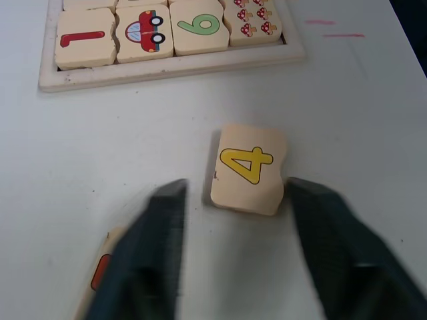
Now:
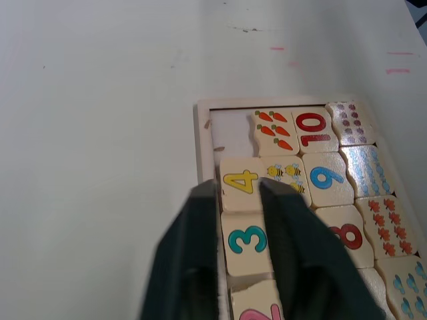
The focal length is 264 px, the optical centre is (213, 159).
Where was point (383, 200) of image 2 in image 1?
out of view
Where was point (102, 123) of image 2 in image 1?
out of view
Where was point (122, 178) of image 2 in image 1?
out of view
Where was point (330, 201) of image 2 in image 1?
out of view
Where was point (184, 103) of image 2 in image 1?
out of view
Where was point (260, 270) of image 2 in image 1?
out of view
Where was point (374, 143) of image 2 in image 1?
out of view
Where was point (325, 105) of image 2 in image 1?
out of view
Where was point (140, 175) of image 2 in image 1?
out of view
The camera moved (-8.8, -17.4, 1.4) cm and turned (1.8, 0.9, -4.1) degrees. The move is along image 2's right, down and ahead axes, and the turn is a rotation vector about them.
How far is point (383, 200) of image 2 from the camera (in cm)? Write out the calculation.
In image 1: out of view, so can't triangulate
Depth by eye ≈ 16.2 cm
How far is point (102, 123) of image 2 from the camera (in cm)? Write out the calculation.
In image 1: out of view, so can't triangulate
Depth by eye ≈ 17.7 cm
